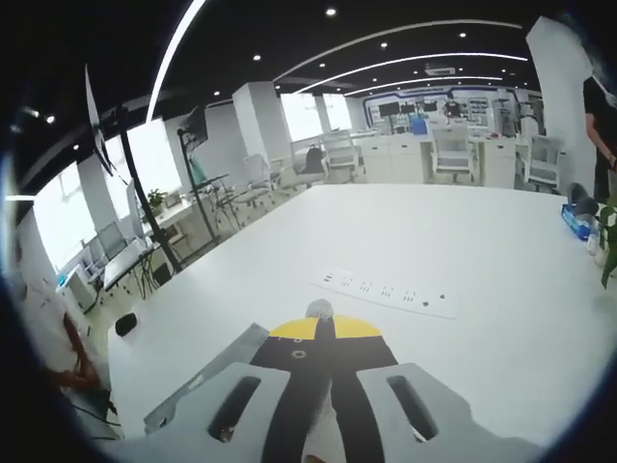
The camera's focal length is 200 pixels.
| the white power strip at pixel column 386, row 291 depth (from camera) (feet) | 1.1 |
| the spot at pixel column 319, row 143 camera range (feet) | 9.2 |
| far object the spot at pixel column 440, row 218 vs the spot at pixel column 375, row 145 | spot at pixel column 375, row 145 |
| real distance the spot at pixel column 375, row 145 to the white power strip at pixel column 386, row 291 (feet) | 8.2 |
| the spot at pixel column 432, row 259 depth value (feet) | 1.2 |
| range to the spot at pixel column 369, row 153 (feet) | 8.4 |
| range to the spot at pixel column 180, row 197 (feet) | 8.3 |
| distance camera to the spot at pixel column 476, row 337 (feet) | 0.6 |
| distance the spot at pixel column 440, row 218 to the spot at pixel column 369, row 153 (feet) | 7.5 |
